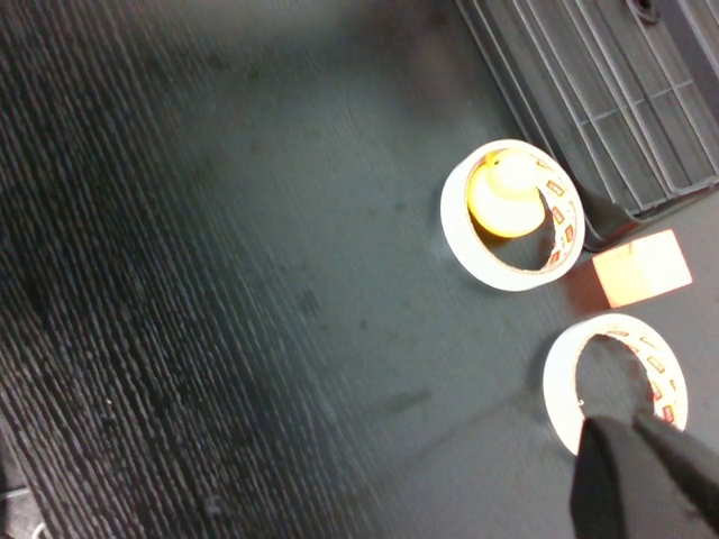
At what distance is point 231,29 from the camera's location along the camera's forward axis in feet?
1.248

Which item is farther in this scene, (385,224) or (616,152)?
(616,152)

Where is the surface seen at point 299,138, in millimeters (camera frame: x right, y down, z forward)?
(-33, -82, 382)

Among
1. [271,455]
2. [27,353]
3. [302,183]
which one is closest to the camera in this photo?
[27,353]

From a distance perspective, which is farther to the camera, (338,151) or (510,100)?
(510,100)

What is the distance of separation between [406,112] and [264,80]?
0.290 ft

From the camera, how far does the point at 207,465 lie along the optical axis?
0.321 m

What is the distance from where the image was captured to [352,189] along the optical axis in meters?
0.387

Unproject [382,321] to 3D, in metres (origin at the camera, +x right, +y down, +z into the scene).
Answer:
(0.014, 0.021, 0.376)

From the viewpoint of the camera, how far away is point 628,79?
48.6 cm

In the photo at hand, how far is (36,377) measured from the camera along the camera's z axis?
30.1cm

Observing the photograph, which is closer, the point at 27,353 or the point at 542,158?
the point at 27,353

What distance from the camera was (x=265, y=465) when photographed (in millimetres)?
332

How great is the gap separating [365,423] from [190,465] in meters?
0.092

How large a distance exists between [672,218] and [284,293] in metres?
0.296

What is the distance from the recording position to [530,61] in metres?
0.446

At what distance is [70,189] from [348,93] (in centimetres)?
16.6

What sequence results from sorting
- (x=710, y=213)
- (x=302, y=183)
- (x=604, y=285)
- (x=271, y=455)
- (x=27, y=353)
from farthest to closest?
(x=710, y=213)
(x=604, y=285)
(x=302, y=183)
(x=271, y=455)
(x=27, y=353)

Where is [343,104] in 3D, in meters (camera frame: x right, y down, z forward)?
(-0.008, -0.105, 0.398)

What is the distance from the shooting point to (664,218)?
0.483m

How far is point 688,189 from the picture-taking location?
1.319 ft

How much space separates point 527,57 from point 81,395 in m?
0.336

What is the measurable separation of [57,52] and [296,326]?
0.179 m
